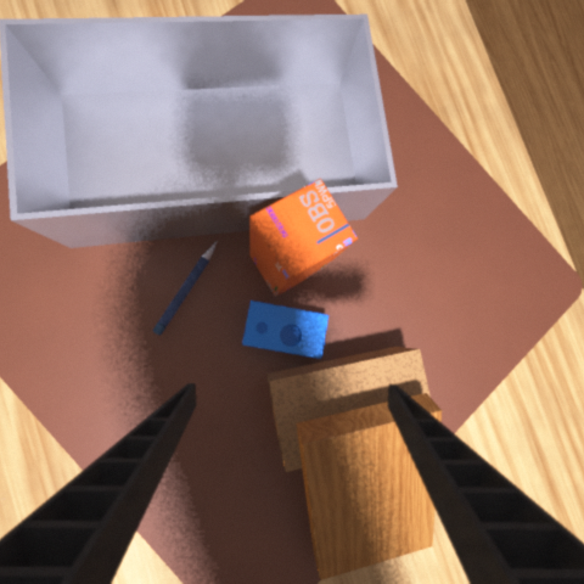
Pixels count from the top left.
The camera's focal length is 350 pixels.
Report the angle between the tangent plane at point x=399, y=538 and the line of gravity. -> 62°
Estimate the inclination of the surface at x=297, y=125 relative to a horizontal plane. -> 0°
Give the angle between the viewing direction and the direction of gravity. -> 9°
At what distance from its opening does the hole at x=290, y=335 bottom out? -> 1 cm
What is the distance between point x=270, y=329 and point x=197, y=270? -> 8 cm
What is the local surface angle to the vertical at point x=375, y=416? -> 28°
